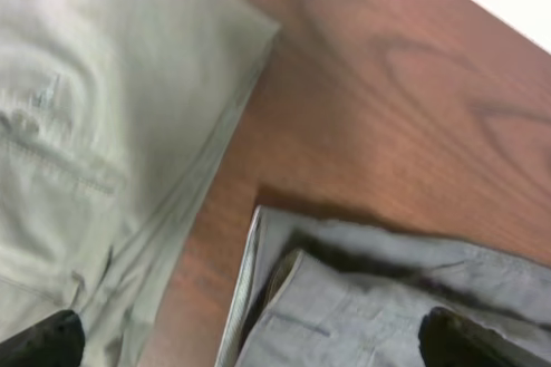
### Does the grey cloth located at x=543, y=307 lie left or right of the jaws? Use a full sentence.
Compared with the jaws, the grey cloth located at x=543, y=307 is off to the right.

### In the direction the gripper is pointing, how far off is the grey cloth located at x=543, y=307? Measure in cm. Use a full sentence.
To be level with the grey cloth located at x=543, y=307, the gripper must still advance 17.5 centimeters.

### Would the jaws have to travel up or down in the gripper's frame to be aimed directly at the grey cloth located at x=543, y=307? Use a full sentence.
For pointing at the grey cloth located at x=543, y=307, the required vertical shift in the gripper's frame is down.

